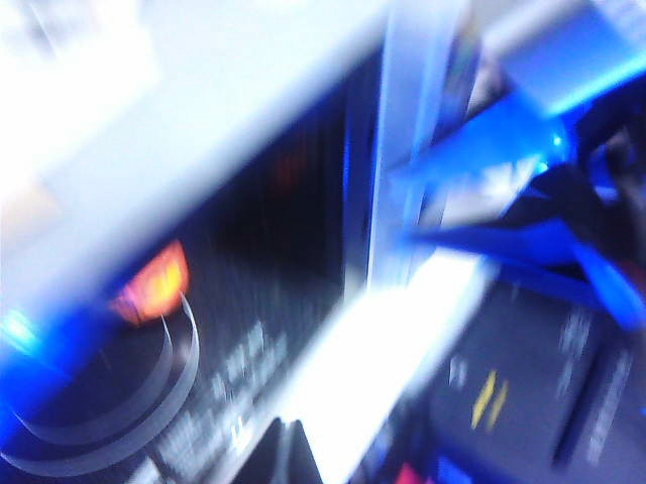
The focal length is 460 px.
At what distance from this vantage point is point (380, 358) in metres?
0.381

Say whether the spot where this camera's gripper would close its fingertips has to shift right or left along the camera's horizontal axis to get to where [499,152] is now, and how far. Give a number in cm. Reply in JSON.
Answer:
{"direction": "right", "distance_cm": 7.5}

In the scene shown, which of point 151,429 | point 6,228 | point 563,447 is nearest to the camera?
point 6,228

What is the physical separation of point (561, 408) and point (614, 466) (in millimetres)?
86

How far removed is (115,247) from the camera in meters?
0.141

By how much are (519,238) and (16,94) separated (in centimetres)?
20.4

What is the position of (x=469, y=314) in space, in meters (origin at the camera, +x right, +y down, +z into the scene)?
(0.218, 0.112, 0.725)

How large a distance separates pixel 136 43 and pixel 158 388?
231 mm

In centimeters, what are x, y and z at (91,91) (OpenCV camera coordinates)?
(-10.0, -6.3, 19.1)

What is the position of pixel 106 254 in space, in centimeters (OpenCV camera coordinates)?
(-6.8, 0.3, 13.9)

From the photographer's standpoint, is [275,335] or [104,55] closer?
[104,55]

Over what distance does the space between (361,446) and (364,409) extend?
0.028 m

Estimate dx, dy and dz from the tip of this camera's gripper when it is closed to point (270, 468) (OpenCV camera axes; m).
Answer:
(-0.001, 0.000, -0.017)

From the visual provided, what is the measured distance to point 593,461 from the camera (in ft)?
1.897

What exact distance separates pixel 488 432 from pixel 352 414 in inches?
13.09

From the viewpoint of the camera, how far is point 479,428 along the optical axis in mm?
609

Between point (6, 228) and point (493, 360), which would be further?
point (493, 360)

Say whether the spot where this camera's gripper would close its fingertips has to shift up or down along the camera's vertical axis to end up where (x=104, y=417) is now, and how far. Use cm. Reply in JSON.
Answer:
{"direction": "down", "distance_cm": 8.3}

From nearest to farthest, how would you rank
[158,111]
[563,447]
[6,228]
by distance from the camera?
[6,228]
[158,111]
[563,447]

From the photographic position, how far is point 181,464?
29.9cm

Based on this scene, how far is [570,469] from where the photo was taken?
573 mm

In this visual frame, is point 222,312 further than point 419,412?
No

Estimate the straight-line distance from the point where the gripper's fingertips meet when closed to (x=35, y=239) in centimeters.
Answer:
10.1

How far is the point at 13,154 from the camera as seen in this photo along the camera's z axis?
164mm

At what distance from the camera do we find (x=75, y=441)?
1.018 feet

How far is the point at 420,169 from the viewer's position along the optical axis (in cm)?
19.8
